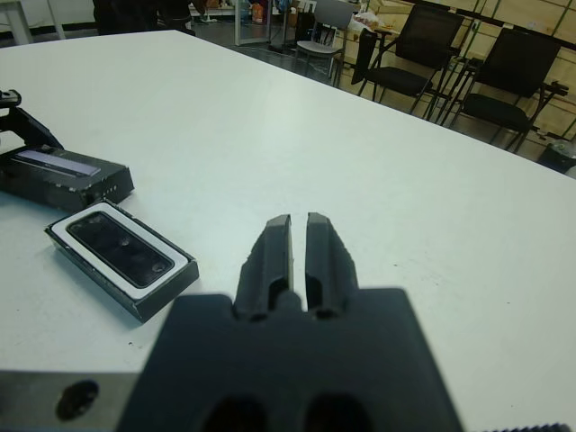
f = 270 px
What's the straight distance from the point at <96, 300> over to the point at <425, 283>?
(A) 86.2 centimetres
(B) 25.9 centimetres
(C) 47.3 centimetres
-> B
Need the camera-distance difference: the point at <167, 103> minus the point at <96, 300>.
(A) 66.7 centimetres
(B) 113.2 centimetres
(C) 23.2 centimetres
(D) 39.3 centimetres
-> C
I'd like the distance from the camera to the point at <181, 64>.
(A) 110.4 centimetres
(B) 78.3 centimetres
(C) 55.5 centimetres
(D) 155.7 centimetres
-> C
